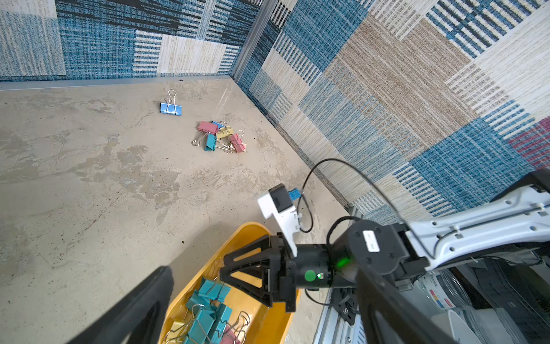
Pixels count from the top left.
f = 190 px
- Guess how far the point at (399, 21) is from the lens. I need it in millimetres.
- Estimated at 508 mm.
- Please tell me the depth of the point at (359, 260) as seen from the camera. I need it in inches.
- Its depth is about 8.3 in.
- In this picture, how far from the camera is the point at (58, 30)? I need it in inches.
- Roughly 13.9 in.
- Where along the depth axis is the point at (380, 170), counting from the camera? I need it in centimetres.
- That's 65.6 cm.
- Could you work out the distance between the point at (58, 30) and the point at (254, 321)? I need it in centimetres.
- It comes to 61.5 cm.
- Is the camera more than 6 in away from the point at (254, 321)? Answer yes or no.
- Yes
